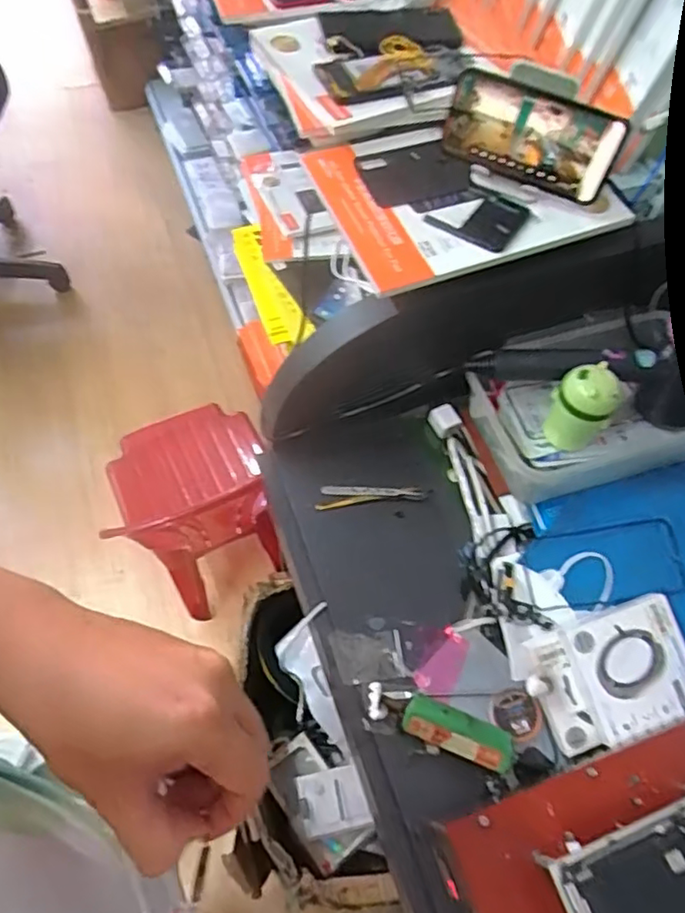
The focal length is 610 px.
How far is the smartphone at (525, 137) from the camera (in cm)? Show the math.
Opposite edges: (450, 105), (614, 163)
Real size across the view ≈ 15.7 cm
Size in the image = √((614 - 450)² + (163 - 105)²) = 174 px
Distance from the camera = focal length × real size / size in the image = 610 × 15.7 / 174 = 55.0 cm
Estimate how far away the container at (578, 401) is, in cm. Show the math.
Opposite edges: (612, 371), (549, 444)
Real size across the view ≈ 9.5 cm
Size in the image = √((612 - 549)² + (444 - 371)²) = 96 px
Distance from the camera = focal length × real size / size in the image = 610 × 9.5 / 96 = 60.4 cm
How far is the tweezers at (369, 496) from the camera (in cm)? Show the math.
Opposite edges: (315, 504), (428, 493)
Real size across the view ≈ 12.9 cm
Size in the image = √((428 - 315)² + (504 - 493)²) = 114 px
Distance from the camera = focal length × real size / size in the image = 610 × 12.9 / 114 = 69.0 cm
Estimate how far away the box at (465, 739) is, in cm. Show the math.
Opposite edges: (403, 711), (515, 758)
Real size across the view ≈ 11.2 cm
Size in the image = √((515 - 403)² + (758 - 711)²) = 121 px
Distance from the camera = focal length × real size / size in the image = 610 × 11.2 / 121 = 56.5 cm
